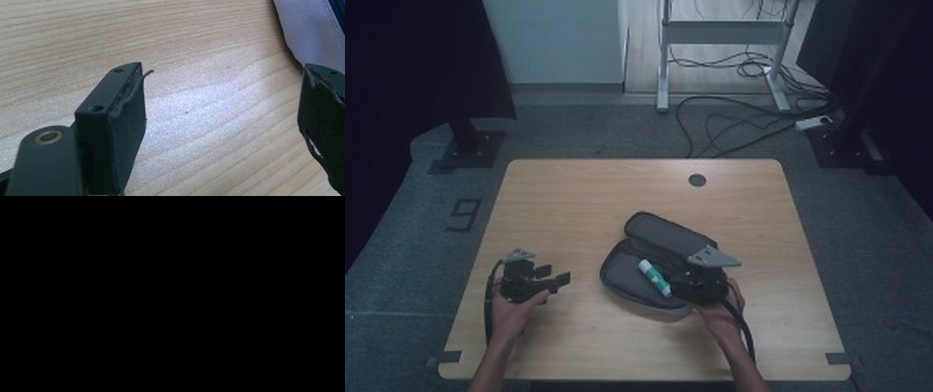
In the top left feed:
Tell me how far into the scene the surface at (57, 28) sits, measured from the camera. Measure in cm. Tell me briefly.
14.6 centimeters.
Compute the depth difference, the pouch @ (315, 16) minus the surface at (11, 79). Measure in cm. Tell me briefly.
Something like 2.4 centimeters.
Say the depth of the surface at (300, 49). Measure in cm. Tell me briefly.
Depth: 16.3 centimeters.
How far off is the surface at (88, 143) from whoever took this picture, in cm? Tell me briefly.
The camera is 7.6 centimeters from the surface at (88, 143).
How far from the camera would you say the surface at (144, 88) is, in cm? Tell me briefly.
Estimated at 14.3 centimeters.
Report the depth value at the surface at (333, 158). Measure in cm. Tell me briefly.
Looks like 8.2 centimeters.
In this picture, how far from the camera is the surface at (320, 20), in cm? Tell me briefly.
Maybe 15.1 centimeters.
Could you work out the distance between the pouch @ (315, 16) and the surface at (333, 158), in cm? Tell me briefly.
Close to 10.3 centimeters.
